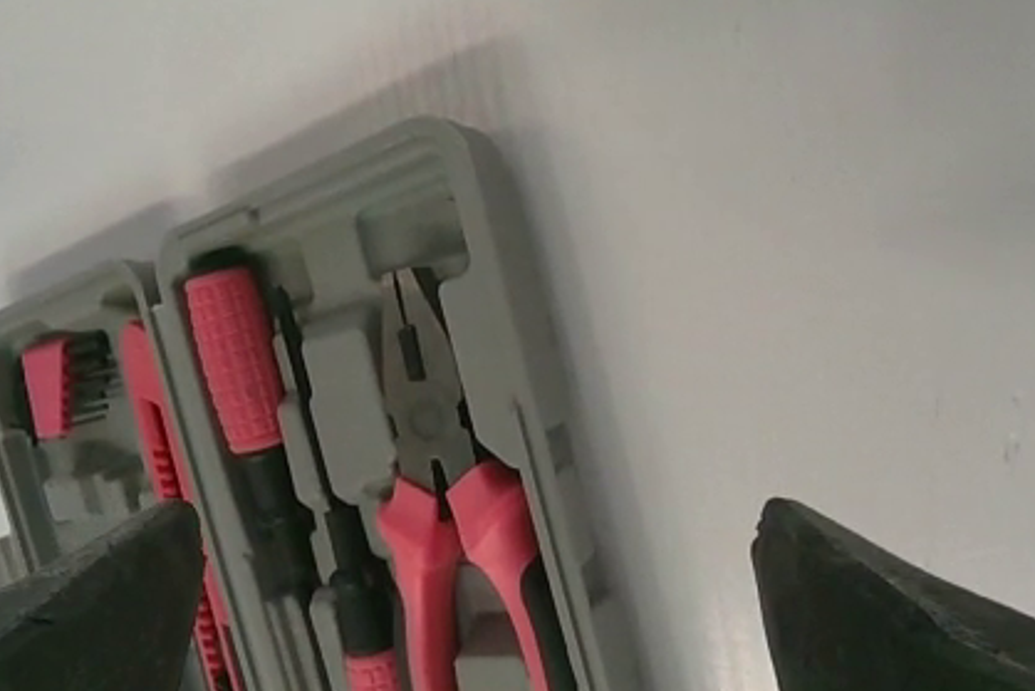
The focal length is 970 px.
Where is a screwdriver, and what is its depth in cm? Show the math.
Location: (238, 365)
Opposite edges: (214, 252), (289, 596)
Span in pixels = sqrt((289 - 214)^2 + (596 - 252)^2) = 352 px
Physical span: about 10.6 cm
Depth = focal length * physical span / span in pixels = 970 * 10.6 / 352 = 29.2 cm
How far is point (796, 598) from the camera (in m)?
0.130
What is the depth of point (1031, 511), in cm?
19.0
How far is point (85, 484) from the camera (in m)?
0.346
